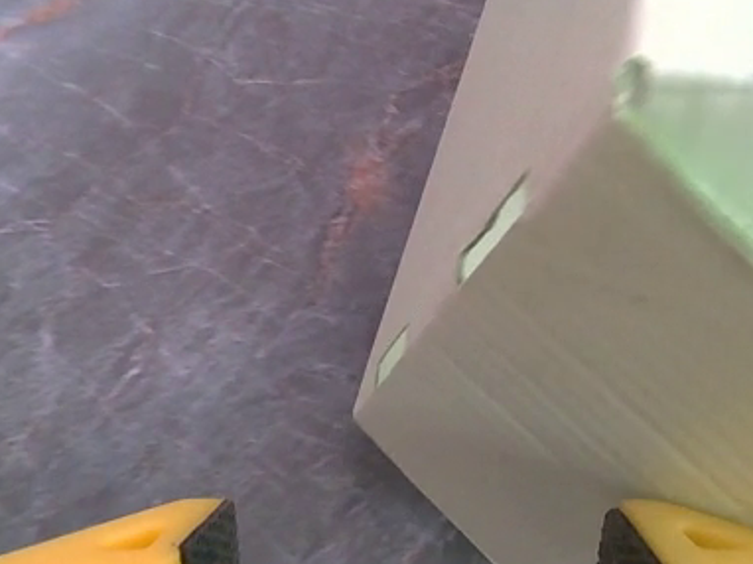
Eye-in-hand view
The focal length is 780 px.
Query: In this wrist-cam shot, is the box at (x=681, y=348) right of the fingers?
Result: yes
